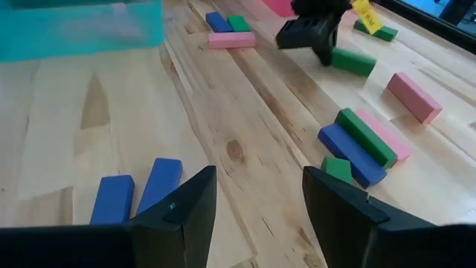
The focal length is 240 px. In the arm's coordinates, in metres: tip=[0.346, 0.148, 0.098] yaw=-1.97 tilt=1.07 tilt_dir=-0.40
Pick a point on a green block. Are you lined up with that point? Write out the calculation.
Green block: at (366, 138)
Going straight down, the gripper lands at: (254, 248)
Offset right in the picture ≈ 0.115 m
Offset up in the picture ≈ 0.102 m
Picture right, in the arm's axes = (cos(yaw), sin(yaw)) = (cos(-1.97), sin(-1.97)) = (-0.389, -0.921)
Picture up, in the arm's axes = (-sin(yaw), cos(yaw)) = (0.921, -0.389)
Move = offset right · picture right + offset up · picture up = 0.115 · (-0.389, -0.921) + 0.102 · (0.921, -0.389) = (0.049, -0.146) m
Goal = tip + move = (0.346, 0.148) + (0.049, -0.146) = (0.395, 0.002) m
Distance to move = √(0.049² + (-0.146)²) = 0.154 m
Lined up (within 0.02 m)? 0.154 ≥ 0.02, so no
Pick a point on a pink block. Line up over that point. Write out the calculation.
Pink block: at (415, 99)
Going straight down, the gripper lands at: (254, 248)
Offset right in the picture ≈ 0.208 m
Offset up in the picture ≈ 0.177 m
Picture right, in the arm's axes = (cos(yaw), sin(yaw)) = (cos(-1.97), sin(-1.97)) = (-0.389, -0.921)
Picture up, in the arm's axes = (-sin(yaw), cos(yaw)) = (0.921, -0.389)
Move = offset right · picture right + offset up · picture up = 0.208 · (-0.389, -0.921) + 0.177 · (0.921, -0.389) = (0.082, -0.260) m
Goal = tip + move = (0.346, 0.148) + (0.082, -0.260) = (0.428, -0.112) m
Distance to move = √(0.082² + (-0.260)²) = 0.273 m
Lined up to begin with (within 0.02 m)? 0.273 ≥ 0.02, so no
